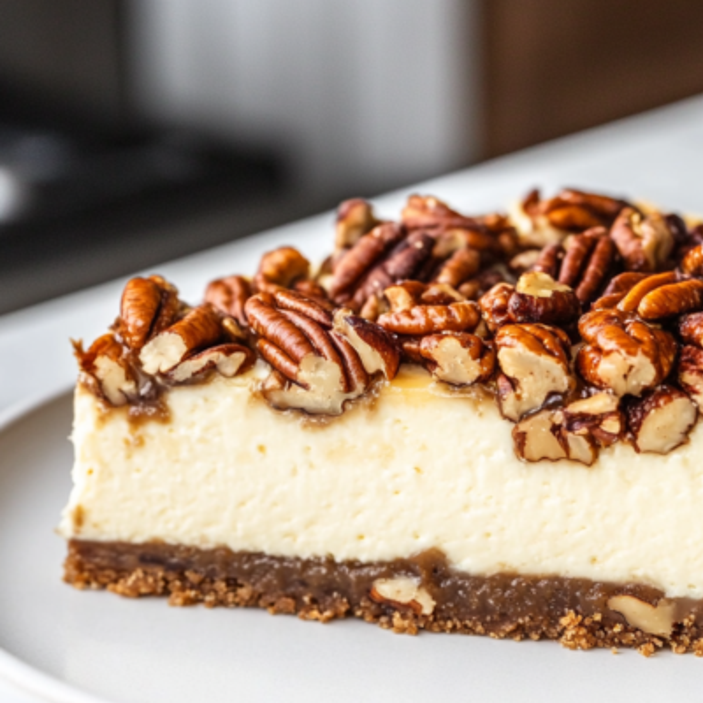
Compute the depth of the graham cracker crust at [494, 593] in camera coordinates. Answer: Around 29.9 cm.
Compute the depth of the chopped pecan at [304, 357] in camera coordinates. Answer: Around 29.0 cm.
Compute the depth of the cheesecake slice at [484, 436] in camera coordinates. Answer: Around 29.2 cm.
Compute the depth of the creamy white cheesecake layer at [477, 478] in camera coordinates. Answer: Around 29.6 cm.
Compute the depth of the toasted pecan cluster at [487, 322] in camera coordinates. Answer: Around 29.4 cm.
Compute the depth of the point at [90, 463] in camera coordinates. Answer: Around 30.6 cm.
